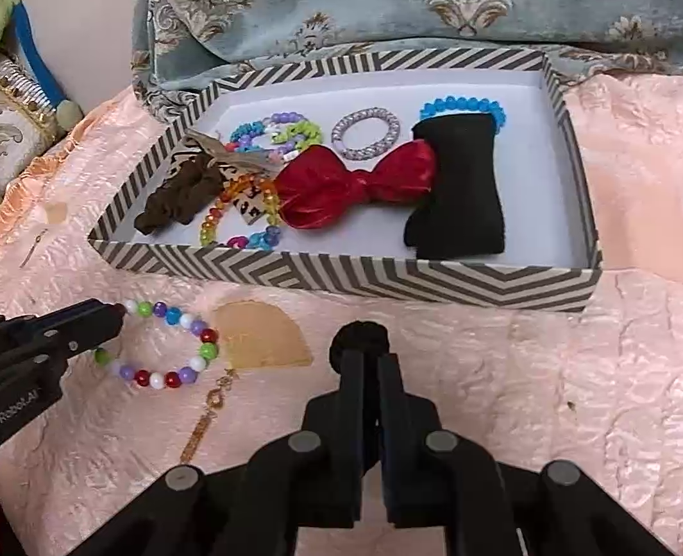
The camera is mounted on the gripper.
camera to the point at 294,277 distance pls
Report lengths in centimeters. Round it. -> roughly 21cm
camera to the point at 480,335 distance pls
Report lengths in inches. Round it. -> roughly 7in
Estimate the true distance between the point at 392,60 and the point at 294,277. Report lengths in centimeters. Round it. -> roughly 23cm
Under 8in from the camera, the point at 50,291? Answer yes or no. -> no
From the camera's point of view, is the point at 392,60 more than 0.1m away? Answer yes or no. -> yes
